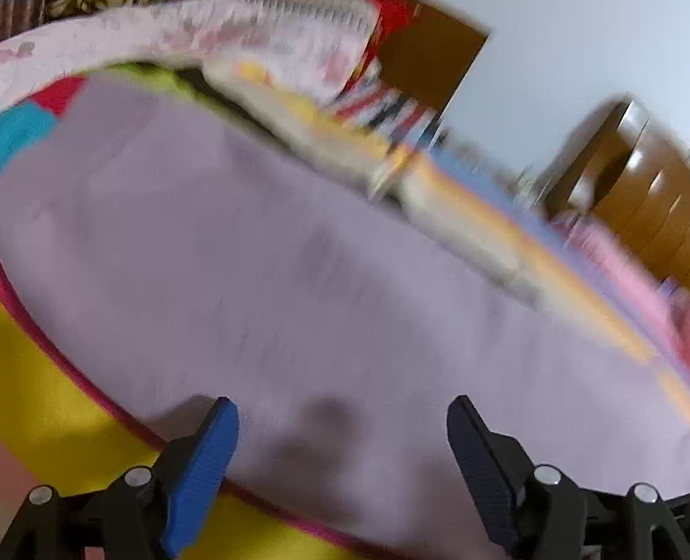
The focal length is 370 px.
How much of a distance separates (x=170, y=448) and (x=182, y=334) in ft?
0.192

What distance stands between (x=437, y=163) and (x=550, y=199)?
128.7 cm

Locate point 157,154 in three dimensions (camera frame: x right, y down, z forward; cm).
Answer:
(-10.1, -7.0, 17.4)

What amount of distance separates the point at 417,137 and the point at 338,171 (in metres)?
0.942

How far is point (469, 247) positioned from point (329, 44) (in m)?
0.879

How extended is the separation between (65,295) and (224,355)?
0.240ft

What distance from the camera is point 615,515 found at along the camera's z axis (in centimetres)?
5.7

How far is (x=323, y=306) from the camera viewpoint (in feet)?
0.561

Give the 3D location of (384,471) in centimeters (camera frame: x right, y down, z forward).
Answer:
(1.7, 8.0, 14.0)

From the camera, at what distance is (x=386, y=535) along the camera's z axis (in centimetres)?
11.9

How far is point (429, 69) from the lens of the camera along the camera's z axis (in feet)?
4.282

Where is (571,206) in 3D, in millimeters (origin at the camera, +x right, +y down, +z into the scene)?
(952, -330, 1331)

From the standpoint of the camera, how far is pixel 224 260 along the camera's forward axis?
0.530 ft

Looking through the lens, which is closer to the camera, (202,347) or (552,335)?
(202,347)

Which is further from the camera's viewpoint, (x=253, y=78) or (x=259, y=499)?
(x=253, y=78)

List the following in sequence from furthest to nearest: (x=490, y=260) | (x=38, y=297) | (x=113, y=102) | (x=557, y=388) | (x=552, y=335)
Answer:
(x=490, y=260)
(x=552, y=335)
(x=557, y=388)
(x=113, y=102)
(x=38, y=297)

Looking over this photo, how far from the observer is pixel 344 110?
99.8cm

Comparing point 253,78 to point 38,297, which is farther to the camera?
point 253,78

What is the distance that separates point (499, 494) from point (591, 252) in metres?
1.294

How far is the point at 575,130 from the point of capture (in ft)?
4.213

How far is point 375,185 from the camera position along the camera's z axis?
1.023ft

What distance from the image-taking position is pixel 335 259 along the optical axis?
0.610 feet

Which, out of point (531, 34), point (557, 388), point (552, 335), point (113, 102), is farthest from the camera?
point (531, 34)
